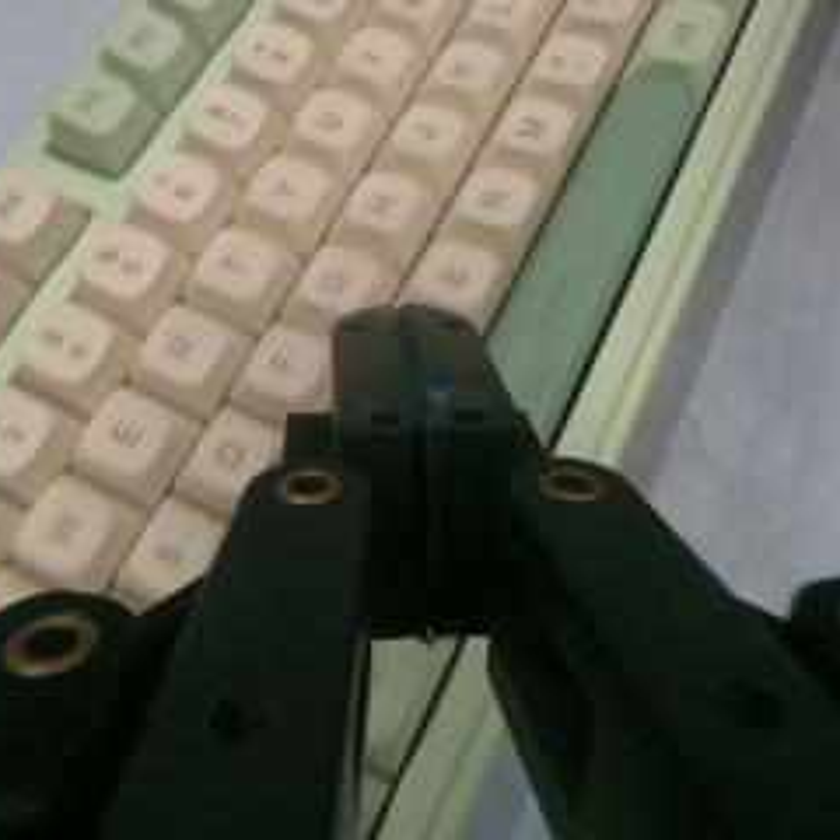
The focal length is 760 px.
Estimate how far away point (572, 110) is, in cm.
15.4
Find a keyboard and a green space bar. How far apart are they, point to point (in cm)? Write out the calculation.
Keyboard: at (292, 162), depth ≈ 15.0 cm
Green space bar: at (575, 271), depth ≈ 13.7 cm
Offset across the image ≈ 5.7 cm
Depth offset = 15.0 - 13.7 = 1.3 cm
Straight-line distance = √(offset across the image² + depth offset²) = √(5.7² + 1.3²) = 5.8 cm
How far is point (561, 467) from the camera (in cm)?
8.1
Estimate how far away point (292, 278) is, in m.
0.145
